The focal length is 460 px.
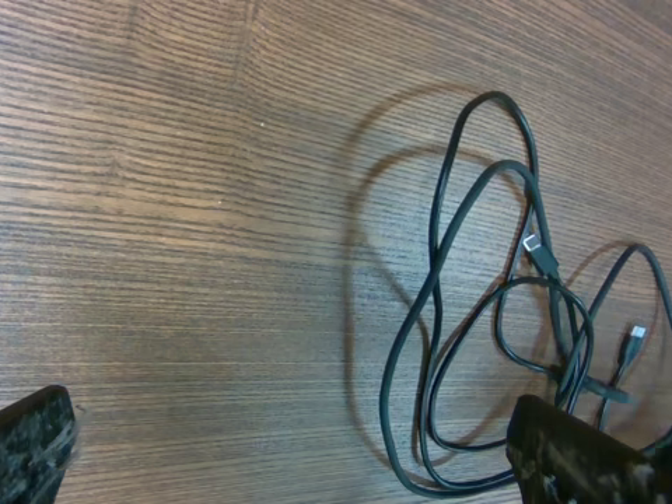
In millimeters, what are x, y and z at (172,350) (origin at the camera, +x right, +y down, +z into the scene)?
(-63, 38, 171)

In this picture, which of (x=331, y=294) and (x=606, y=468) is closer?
(x=606, y=468)

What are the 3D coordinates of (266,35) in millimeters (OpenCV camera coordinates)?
(-25, -78, 161)

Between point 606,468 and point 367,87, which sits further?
point 367,87

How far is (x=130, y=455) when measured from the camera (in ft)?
0.56

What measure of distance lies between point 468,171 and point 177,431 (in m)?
0.17

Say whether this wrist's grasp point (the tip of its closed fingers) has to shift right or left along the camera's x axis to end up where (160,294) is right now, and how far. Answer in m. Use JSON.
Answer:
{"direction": "left", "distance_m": 0.056}

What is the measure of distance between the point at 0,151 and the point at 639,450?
0.46 m

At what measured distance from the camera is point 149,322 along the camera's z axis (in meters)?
0.16

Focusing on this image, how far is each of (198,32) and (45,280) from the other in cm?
9.8

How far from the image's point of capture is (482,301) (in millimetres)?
247

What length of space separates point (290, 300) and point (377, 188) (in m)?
0.06

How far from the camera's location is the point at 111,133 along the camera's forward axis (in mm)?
144

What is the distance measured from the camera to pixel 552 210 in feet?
0.84

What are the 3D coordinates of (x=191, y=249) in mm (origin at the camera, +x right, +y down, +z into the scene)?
(-54, -1, 165)

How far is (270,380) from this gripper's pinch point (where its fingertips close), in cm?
10.5

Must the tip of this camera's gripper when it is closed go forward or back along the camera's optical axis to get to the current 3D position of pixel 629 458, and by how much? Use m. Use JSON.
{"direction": "back", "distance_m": 0.024}

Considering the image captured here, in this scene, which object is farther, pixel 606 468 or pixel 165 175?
pixel 165 175

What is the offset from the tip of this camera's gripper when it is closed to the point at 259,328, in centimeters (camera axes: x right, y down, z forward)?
(-2.3, -0.2, 9.2)

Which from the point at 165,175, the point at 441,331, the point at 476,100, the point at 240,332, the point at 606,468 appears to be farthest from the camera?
the point at 441,331

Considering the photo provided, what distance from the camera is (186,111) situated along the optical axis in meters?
0.15

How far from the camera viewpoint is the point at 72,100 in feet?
0.45

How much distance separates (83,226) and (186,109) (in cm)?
5.3

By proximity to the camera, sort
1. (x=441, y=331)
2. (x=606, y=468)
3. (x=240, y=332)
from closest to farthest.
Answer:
(x=606, y=468) → (x=240, y=332) → (x=441, y=331)

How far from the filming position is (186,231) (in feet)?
0.54

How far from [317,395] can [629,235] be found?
8.78 inches

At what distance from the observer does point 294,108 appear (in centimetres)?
17.2
